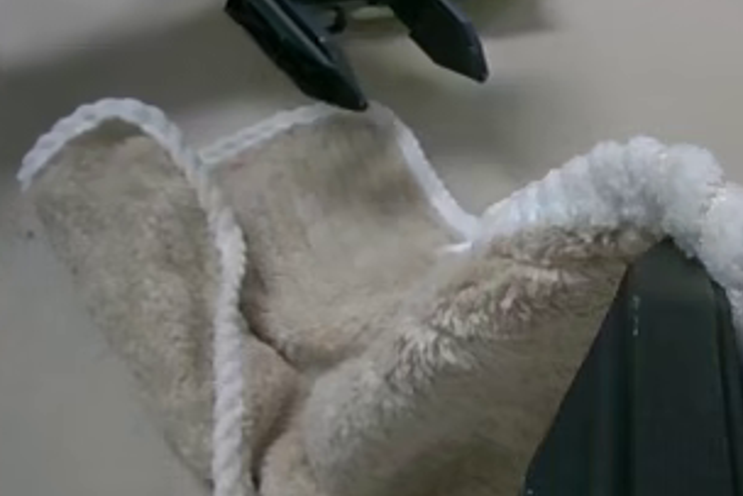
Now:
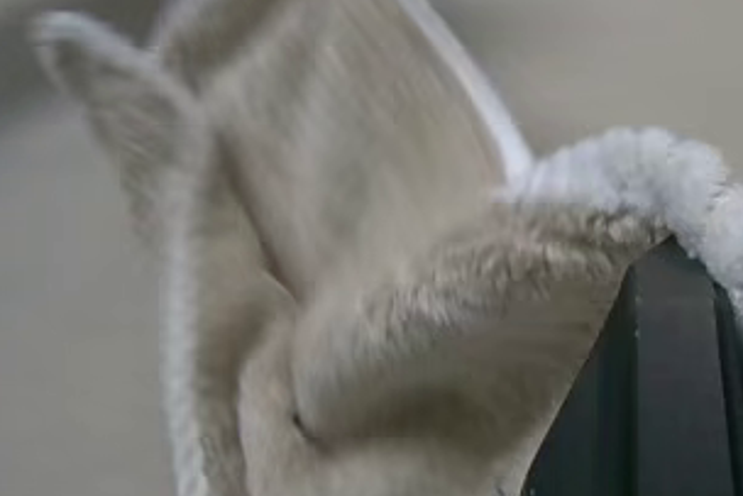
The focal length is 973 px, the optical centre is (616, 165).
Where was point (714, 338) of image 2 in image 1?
on the gripper
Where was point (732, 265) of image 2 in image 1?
on the gripper
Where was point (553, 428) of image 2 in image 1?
on the gripper
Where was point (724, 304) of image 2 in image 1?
on the gripper
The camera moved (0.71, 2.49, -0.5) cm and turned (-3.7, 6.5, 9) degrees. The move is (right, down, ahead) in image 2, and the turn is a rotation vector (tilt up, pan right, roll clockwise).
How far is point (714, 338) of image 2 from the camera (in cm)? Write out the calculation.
In image 1: it moves with the camera, so can't triangulate
Depth by eye ≈ 7.5 cm
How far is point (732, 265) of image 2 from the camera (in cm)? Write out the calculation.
In image 1: it moves with the camera, so can't triangulate
Depth by eye ≈ 8.5 cm
